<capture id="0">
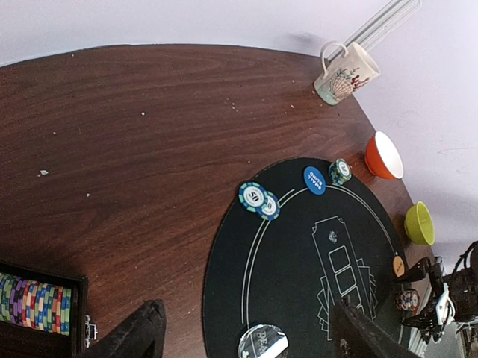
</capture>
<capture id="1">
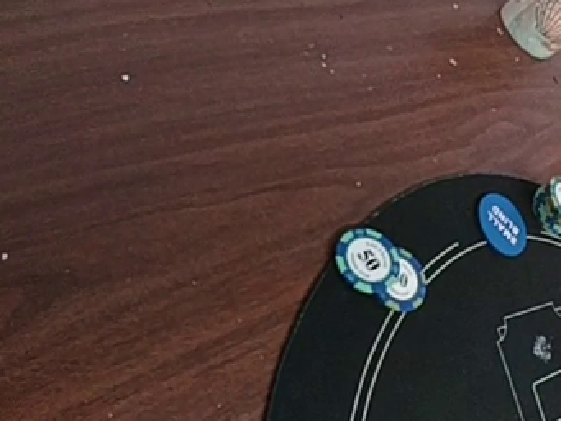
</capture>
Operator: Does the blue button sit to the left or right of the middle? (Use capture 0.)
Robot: Right.
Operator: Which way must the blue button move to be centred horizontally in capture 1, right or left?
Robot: Left.
